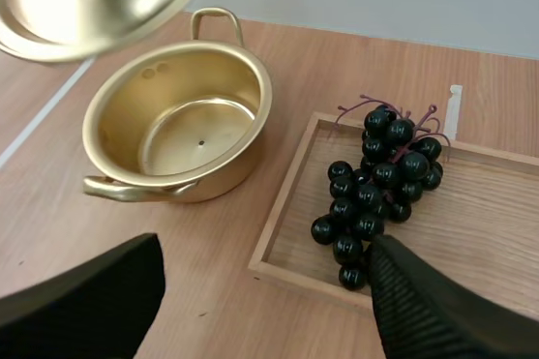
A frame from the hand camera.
The gold pot at (174, 122) has a width of 161 millimetres.
The gold pot at (174, 122) lies at roughly 392 millimetres from the camera.
The depth of the wooden tray is 296 millimetres.
